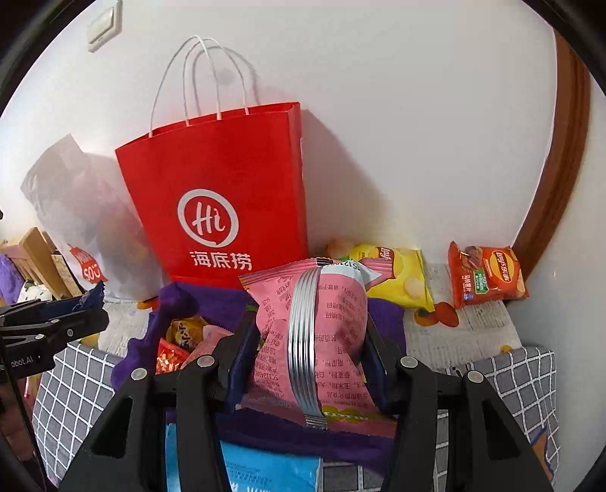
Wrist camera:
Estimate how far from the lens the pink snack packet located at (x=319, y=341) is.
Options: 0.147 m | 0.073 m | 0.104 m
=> 0.073 m
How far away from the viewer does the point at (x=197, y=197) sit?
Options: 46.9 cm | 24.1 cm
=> 24.1 cm
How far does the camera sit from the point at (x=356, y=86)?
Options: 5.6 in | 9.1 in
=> 9.1 in
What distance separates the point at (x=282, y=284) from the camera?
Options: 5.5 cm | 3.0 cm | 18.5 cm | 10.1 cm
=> 10.1 cm
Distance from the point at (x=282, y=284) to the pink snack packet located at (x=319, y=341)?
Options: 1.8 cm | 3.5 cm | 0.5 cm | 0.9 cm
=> 3.5 cm
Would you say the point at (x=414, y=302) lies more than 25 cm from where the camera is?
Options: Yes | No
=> Yes
